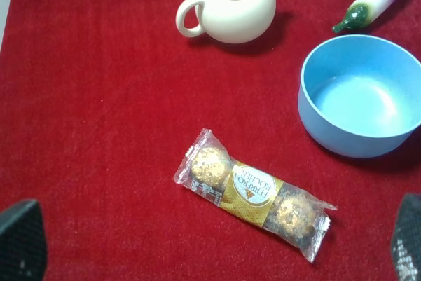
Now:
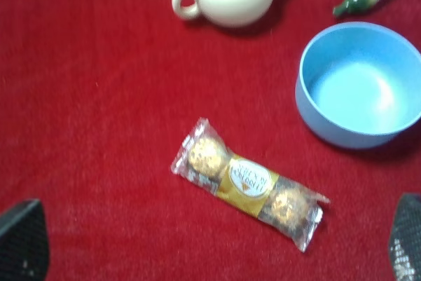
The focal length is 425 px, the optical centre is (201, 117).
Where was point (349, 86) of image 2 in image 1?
[353, 99]
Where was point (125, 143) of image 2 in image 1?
[128, 156]
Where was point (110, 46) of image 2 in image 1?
[115, 65]
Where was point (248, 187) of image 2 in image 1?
[252, 193]
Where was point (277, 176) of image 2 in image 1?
[281, 183]
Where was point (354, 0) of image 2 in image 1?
[353, 16]
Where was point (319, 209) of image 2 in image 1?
[326, 217]
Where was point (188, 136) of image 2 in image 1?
[191, 147]
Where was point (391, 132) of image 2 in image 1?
[397, 135]
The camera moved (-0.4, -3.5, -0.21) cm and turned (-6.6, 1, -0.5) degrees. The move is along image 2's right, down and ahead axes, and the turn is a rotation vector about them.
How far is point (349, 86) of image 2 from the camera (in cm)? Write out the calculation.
Match in image 1: (353, 99)
Lens distortion: small
With the camera's turn undone = (353, 99) rotated by (6.6, -1, 0.5) degrees = (347, 51)
Disparity in y = 51 - 86 = -35 px
Pixels from centre = 51 - 117 = -66 px
Depth = (focal length * move down - pixels from centre * move ahead) / disparity = (425 * (-3.5) - (-66) * (-0.21)) / (-35) = (-1487.5 - 13.86) / (-35) = -1501.36 / (-35) = 42.9 cm
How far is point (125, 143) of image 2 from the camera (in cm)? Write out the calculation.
Match in image 1: (128, 156)
Lens distortion: small
With the camera's turn undone = (128, 156) rotated by (6.6, -1, 0.5) degrees = (121, 106)
Disparity in y = 106 - 143 = -37 px
Pixels from centre = 106 - 117 = -11 px
Depth = (focal length * move down - pixels from centre * move ahead) / disparity = (425 * (-3.5) - (-11) * (-0.21)) / (-37) = (-1487.5 - 2.31) / (-37) = -1489.81 / (-37) = 40.3 cm
